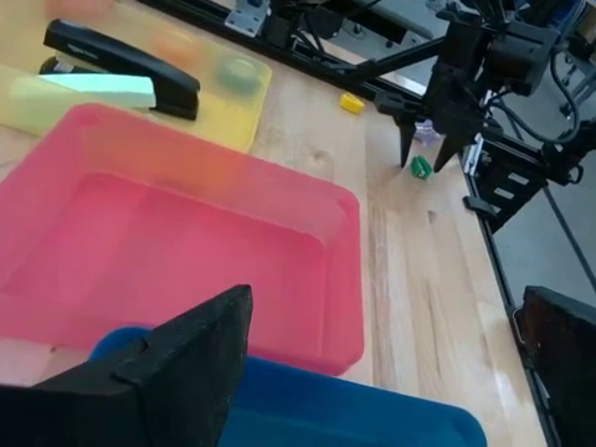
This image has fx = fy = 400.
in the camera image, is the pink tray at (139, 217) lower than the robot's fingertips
no
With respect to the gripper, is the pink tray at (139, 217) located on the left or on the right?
left
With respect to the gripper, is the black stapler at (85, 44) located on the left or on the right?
left
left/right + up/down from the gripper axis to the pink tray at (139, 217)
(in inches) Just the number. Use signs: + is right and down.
[-7.6, 2.3]
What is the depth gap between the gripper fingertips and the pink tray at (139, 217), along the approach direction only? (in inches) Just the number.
9.5
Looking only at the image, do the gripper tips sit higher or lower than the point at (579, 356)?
higher
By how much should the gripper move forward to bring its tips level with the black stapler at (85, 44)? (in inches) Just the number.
13.4
